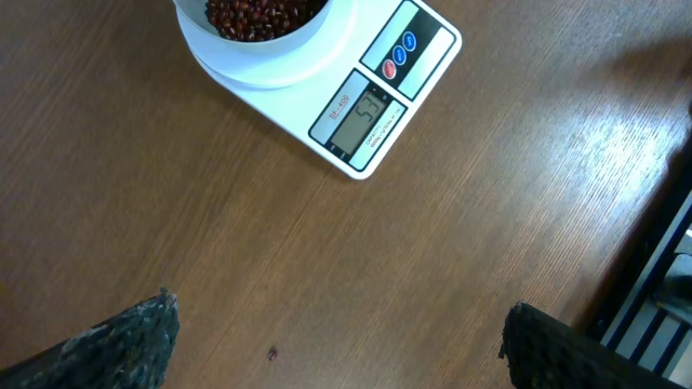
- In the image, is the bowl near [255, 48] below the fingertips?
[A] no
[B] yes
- A
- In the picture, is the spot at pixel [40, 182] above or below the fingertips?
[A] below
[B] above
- B
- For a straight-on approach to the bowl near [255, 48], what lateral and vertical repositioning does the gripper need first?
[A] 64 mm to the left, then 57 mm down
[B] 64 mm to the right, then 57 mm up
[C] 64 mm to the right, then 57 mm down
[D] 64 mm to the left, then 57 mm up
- D
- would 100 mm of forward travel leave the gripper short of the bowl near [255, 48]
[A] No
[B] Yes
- B
